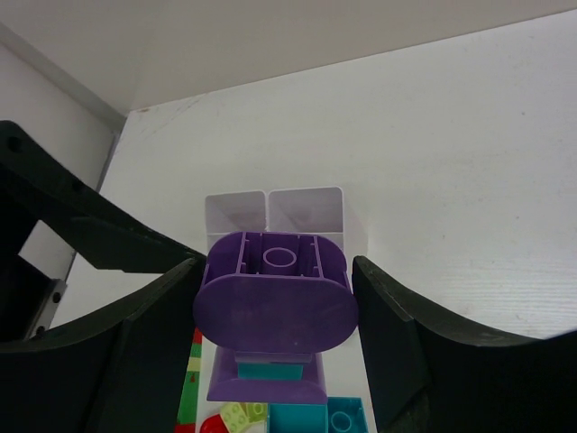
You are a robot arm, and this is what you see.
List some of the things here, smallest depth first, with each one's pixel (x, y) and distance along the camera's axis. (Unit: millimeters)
- teal toy block: [245, 371]; 173 mm
- green toy block: [256, 412]; 449 mm
- white divided box: [325, 212]; 458 mm

